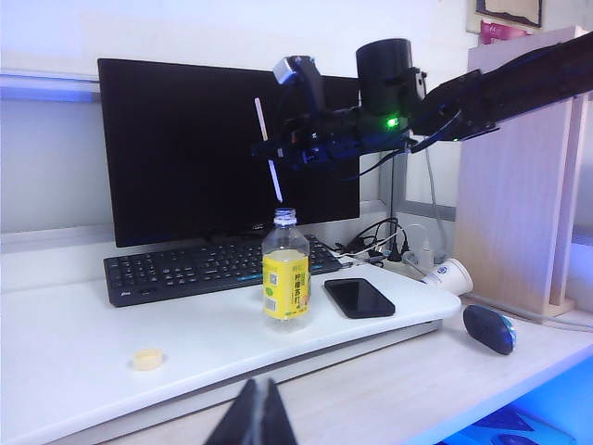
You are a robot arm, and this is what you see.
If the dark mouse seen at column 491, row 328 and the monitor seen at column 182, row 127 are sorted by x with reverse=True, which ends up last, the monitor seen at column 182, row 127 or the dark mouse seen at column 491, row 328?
The monitor.

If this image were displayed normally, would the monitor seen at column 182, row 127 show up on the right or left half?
Left.

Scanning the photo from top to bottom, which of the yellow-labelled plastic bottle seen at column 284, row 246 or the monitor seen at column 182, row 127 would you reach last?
The yellow-labelled plastic bottle.

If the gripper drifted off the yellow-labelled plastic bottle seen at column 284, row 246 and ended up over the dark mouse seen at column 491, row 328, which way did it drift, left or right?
Right.

